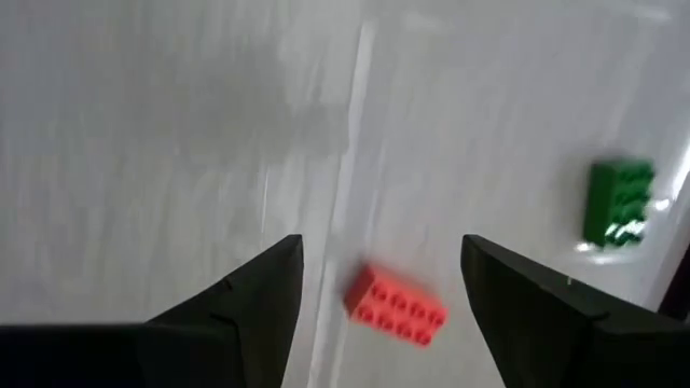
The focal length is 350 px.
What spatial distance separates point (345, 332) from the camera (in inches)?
9.63

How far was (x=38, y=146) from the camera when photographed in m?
0.168

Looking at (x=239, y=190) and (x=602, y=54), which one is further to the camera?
(x=602, y=54)

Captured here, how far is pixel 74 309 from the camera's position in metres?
0.195

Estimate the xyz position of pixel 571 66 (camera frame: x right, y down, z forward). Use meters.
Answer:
(0.150, -0.085, 0.229)

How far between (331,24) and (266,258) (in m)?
0.146

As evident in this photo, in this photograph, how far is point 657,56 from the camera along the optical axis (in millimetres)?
243

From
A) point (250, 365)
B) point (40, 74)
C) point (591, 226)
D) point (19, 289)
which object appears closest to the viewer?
point (250, 365)

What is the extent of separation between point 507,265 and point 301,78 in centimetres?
14.7

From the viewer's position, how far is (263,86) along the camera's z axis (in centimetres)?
18.6

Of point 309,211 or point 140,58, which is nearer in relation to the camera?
point 140,58

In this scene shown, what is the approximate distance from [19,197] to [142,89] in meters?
0.082

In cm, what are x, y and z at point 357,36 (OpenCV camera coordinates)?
(0.7, -8.7, 19.1)

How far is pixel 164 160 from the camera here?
7.25 inches

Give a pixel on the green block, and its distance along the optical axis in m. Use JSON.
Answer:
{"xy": [618, 202], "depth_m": 0.242}

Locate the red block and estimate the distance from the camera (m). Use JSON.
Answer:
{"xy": [396, 305], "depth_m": 0.225}

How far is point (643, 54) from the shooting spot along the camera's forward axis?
0.787 feet

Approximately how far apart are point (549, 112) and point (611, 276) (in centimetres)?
16.6

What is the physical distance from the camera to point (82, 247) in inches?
7.34
